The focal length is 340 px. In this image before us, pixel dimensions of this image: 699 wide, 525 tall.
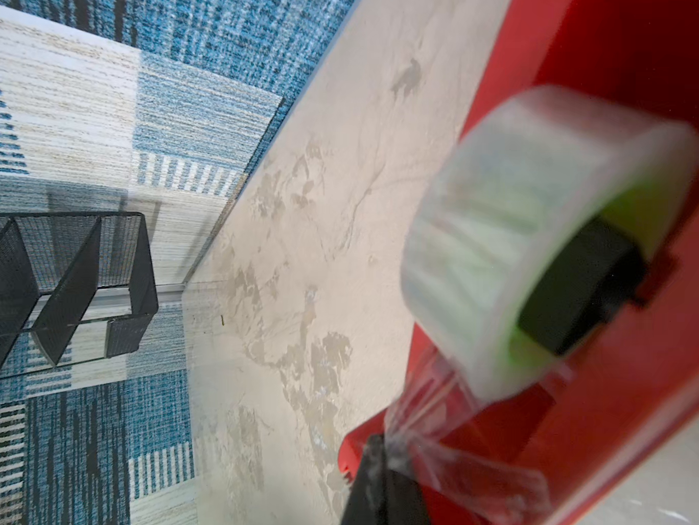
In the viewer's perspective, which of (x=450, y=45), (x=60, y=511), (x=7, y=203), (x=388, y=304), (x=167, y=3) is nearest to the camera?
(x=450, y=45)

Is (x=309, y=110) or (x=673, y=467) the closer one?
(x=673, y=467)

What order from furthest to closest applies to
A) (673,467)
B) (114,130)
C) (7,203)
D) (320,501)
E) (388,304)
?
(7,203), (114,130), (320,501), (388,304), (673,467)

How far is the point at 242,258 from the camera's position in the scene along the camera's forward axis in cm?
41.6

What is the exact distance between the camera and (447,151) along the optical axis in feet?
0.509

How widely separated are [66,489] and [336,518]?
2.259ft

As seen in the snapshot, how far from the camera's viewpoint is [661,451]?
9.1cm

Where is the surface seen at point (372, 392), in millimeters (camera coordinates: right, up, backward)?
(15, -73, -210)

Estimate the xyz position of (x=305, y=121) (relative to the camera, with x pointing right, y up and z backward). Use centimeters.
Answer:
(-3.3, 10.3, -27.4)

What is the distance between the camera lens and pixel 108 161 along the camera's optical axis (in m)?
0.395

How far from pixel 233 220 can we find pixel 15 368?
1.867ft

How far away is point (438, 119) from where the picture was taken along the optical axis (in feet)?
0.522

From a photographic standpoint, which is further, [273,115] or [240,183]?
[240,183]

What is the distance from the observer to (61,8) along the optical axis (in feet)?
0.792

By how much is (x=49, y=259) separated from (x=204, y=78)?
1.321 ft

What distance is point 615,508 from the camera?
0.102m

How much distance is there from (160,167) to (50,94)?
117 millimetres

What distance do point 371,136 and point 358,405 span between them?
0.156m

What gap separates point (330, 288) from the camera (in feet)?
0.815

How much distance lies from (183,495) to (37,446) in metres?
0.268

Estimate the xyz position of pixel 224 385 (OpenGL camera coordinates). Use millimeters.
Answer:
(-170, -158, -501)

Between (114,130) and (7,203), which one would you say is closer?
(114,130)

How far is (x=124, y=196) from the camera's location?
0.458 metres
